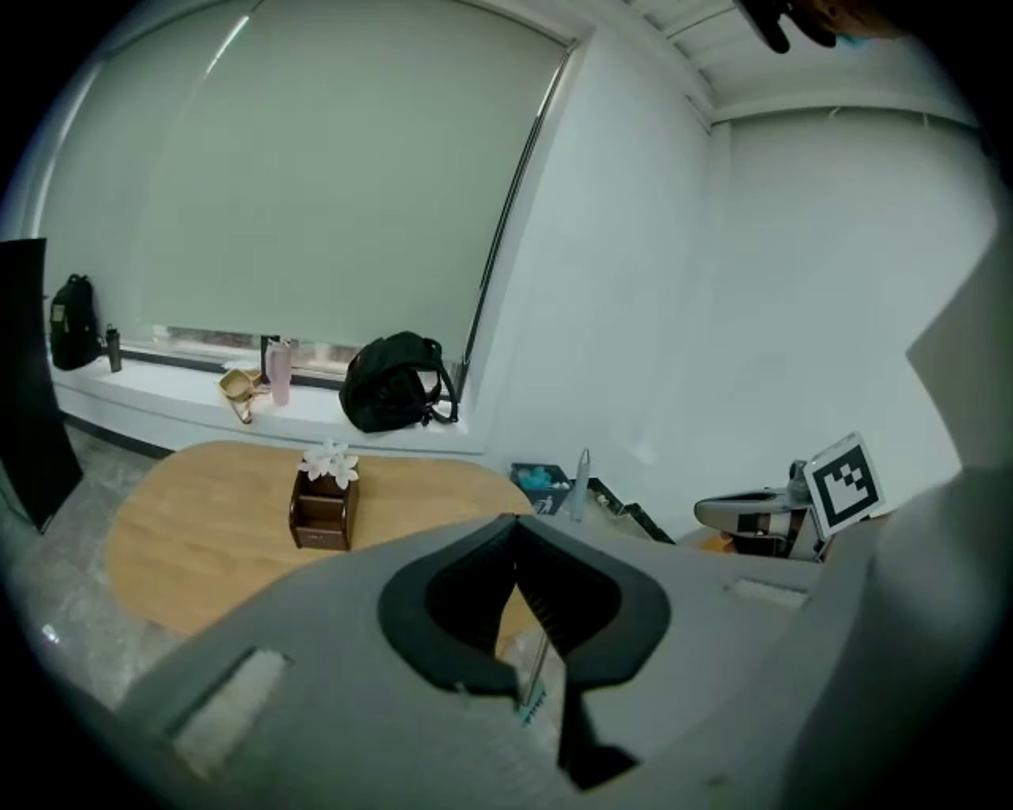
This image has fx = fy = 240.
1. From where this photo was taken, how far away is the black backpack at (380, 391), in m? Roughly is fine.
0.76 meters
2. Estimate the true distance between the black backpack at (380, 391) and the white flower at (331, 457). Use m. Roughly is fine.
0.42 meters
